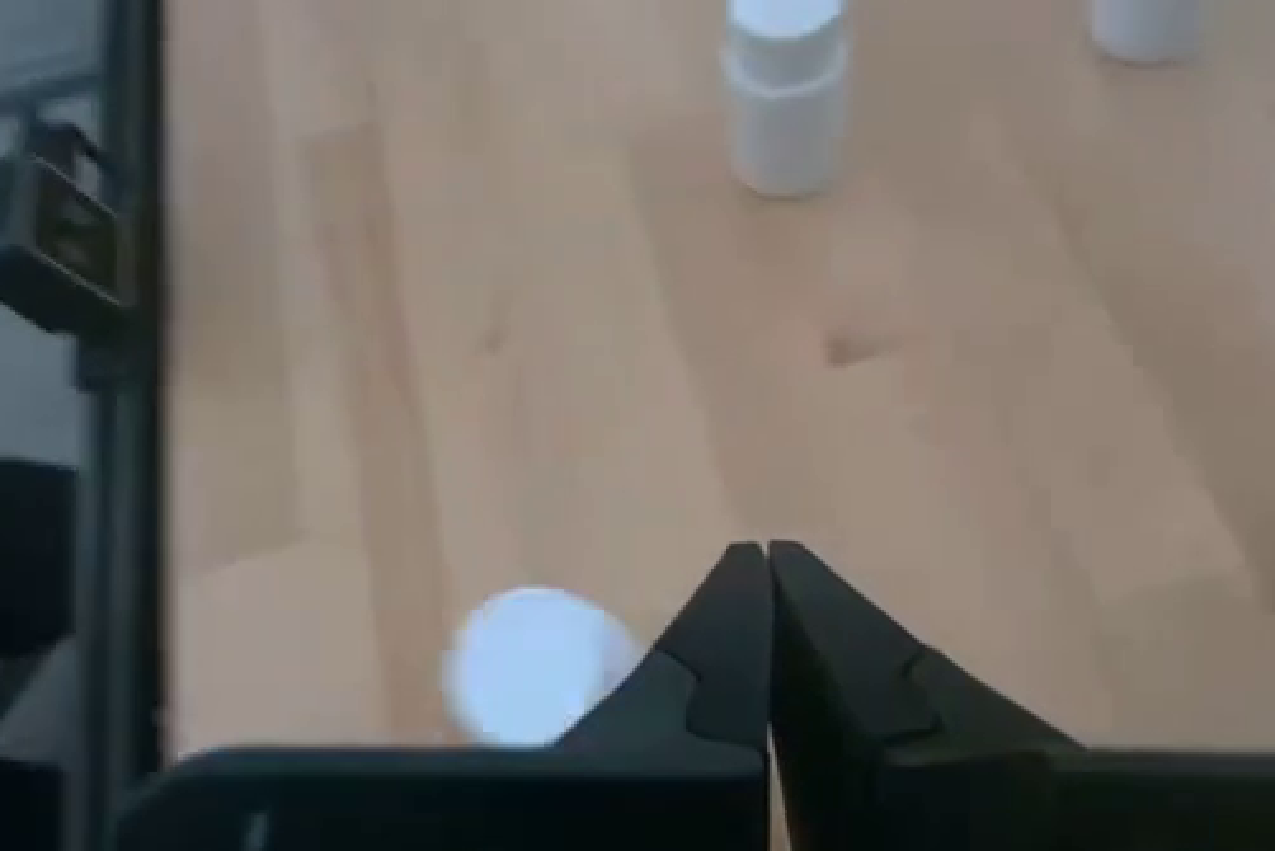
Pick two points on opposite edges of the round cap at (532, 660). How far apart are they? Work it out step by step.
Real size ≈ 3.8 cm
Edges: (461, 725), (592, 606)
Size in the image = √((592 - 461)² + (725 - 606)²) = 177 px
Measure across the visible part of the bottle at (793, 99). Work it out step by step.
Real size ≈ 3.9 cm
Edges: (727, 99), (844, 99)
Size in the image = 844 - 727 = 117 px
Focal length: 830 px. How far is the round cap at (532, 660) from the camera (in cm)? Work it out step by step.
Depth = focal length · real size / size in the image = 830 · 3.8 / 177 = 17.8 cm
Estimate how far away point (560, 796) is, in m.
0.035
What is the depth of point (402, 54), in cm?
35.6
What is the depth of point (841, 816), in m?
0.071
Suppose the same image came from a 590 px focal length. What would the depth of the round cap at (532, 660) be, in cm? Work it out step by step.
Depth = focal length · real size / size in the image = 590 · 3.8 / 177 = 12.7 cm
